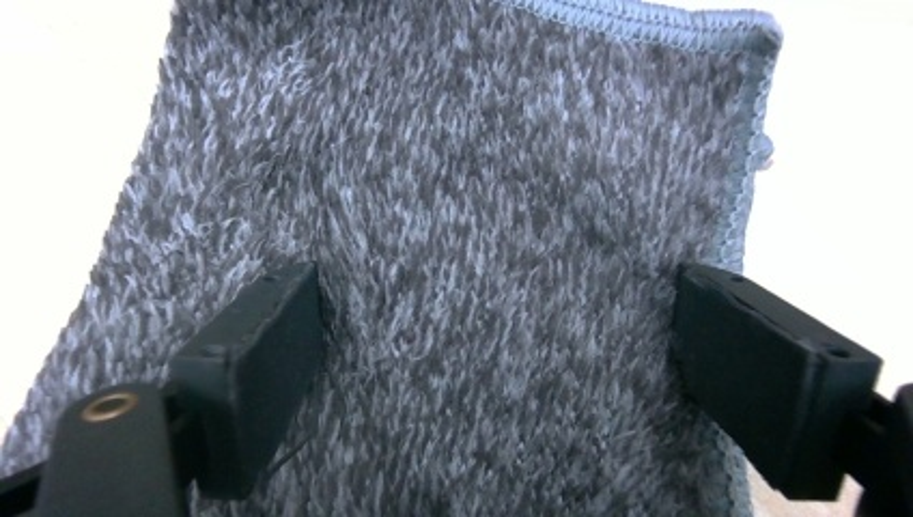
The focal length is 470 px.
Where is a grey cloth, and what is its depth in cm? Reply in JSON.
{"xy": [453, 216], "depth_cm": 9.6}
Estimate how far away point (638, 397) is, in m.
0.090
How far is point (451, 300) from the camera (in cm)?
9.3
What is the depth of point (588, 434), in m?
0.090
